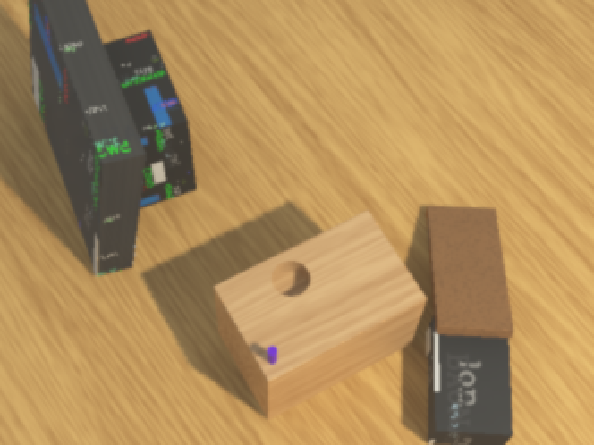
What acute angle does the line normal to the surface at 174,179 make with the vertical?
around 90 degrees
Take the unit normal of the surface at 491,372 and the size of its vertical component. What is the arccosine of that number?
around 0 degrees
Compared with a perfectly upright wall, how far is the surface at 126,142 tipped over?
around 80 degrees
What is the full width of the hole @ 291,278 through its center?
around 2.3 centimeters
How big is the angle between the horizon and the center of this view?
around 63 degrees
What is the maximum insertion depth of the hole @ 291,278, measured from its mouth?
around 1.4 centimeters
